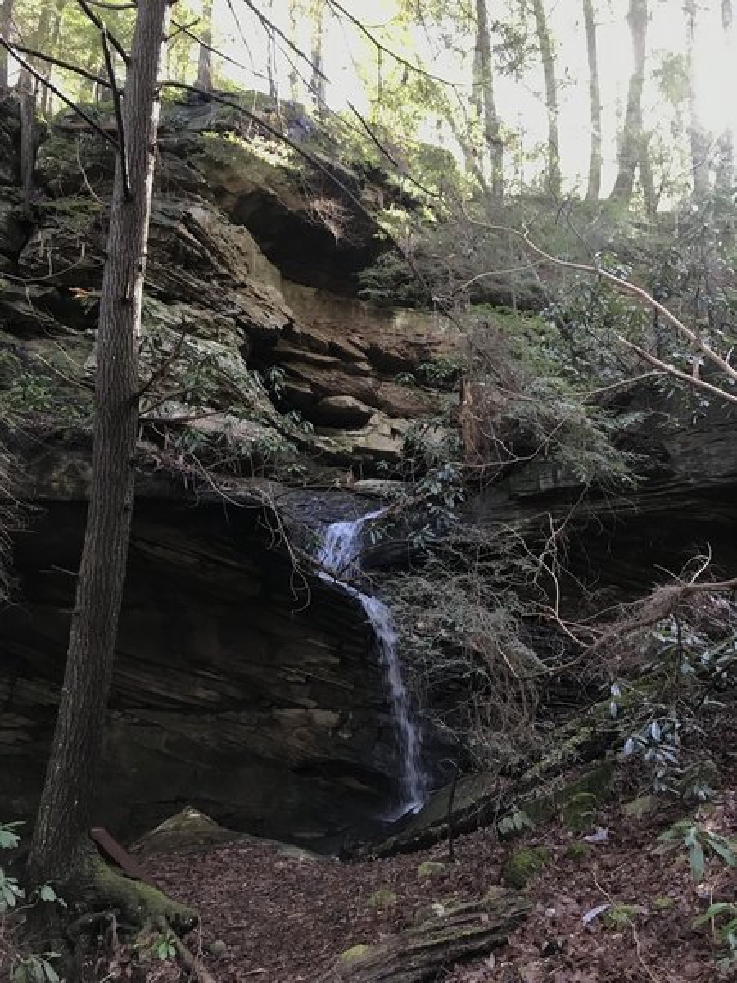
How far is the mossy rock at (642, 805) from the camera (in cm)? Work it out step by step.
Opposite edges: (623, 816), (656, 797)
Actual span ≈ 26.8 cm
Apparent span = √((656 - 623)² + (816 - 797)²) = 38 px
Focal length ≈ 730 px
Depth = focal length · actual span / apparent span = 730 · 26.8 / 38 = 514.8 cm
